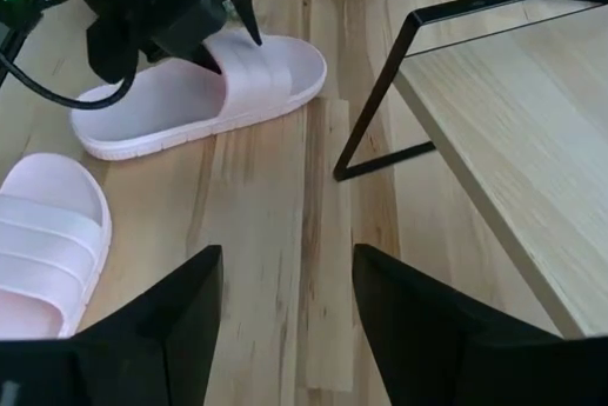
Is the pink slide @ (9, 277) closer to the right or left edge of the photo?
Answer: Left
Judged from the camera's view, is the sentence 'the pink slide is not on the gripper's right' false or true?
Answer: True
